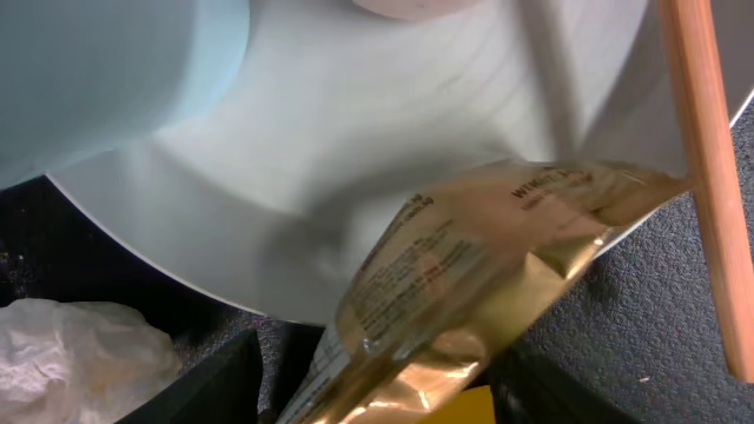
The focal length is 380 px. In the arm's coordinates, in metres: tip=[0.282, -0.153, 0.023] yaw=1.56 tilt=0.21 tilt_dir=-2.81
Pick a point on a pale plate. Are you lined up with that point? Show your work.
Pale plate: at (250, 200)
Where the gripper would land: (381, 291)
Gap right in the picture ≈ -0.040 m
Gap up in the picture ≈ 0.031 m
Picture right, in the arm's axes = (cos(yaw), sin(yaw)) = (cos(1.56), sin(1.56)) = (0.011, 1.000)
Picture up, in the arm's axes = (-sin(yaw), cos(yaw)) = (-1.000, 0.011)
Move = gap right · picture right + gap up · picture up = -0.040 · (0.011, 1.000) + 0.031 · (-1.000, 0.011) = (-0.031, -0.040) m
Target = tip + move = (0.282, -0.153) + (-0.031, -0.040) = (0.251, -0.193) m
Length of the move = √((-0.031)² + (-0.040)²) = 0.051 m
Lined up (within 0.02 m)? 0.051 ≥ 0.02, so no
